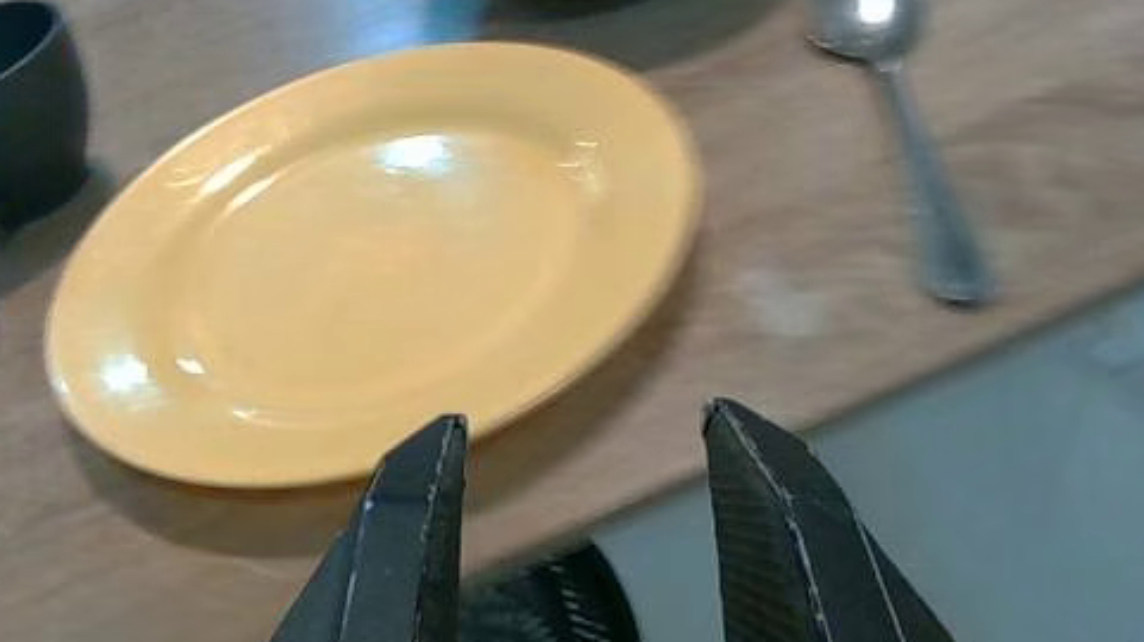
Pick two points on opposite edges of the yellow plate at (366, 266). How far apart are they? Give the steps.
Real size ≈ 20.3 cm
Edges: (49, 374), (698, 154)
Size in pixels = √((698 − 49)² + (374 − 154)²) = 685 px
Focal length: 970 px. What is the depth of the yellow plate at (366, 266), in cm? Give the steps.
Depth = focal length × real size ÷ size in pixels = 970 × 20.3 ÷ 685 = 28.7 cm
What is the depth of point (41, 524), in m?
0.265
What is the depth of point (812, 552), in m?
0.079
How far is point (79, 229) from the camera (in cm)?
37.3
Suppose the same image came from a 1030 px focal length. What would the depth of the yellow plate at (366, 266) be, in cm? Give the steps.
Depth = focal length × real size ÷ size in pixels = 1030 × 20.3 ÷ 685 = 30.5 cm
